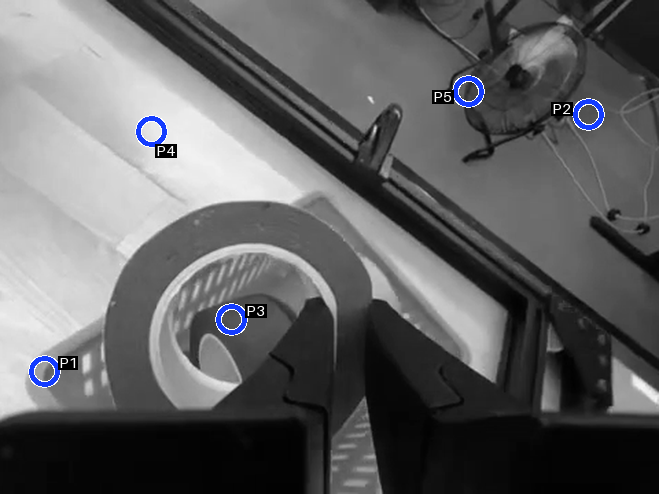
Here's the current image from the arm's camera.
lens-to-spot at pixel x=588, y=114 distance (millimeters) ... 3036
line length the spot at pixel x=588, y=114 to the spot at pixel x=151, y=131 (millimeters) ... 3418
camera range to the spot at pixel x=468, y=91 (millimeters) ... 2129
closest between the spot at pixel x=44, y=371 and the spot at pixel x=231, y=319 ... spot at pixel x=44, y=371
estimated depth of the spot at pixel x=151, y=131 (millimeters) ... 264
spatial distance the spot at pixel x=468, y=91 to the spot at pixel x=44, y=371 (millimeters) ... 2267
